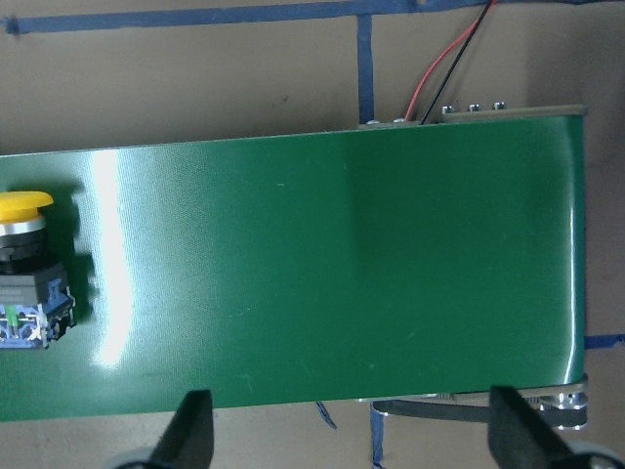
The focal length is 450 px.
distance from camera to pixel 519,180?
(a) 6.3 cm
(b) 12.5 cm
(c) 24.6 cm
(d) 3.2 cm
(c) 24.6 cm
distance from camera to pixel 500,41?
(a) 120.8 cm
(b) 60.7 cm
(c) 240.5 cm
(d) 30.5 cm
(d) 30.5 cm
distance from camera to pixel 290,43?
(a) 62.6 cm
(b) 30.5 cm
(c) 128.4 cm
(b) 30.5 cm
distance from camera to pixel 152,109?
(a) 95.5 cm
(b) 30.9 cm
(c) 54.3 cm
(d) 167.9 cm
(b) 30.9 cm
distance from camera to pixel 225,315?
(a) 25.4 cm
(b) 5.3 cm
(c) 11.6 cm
(a) 25.4 cm
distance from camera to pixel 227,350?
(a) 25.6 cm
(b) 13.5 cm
(a) 25.6 cm
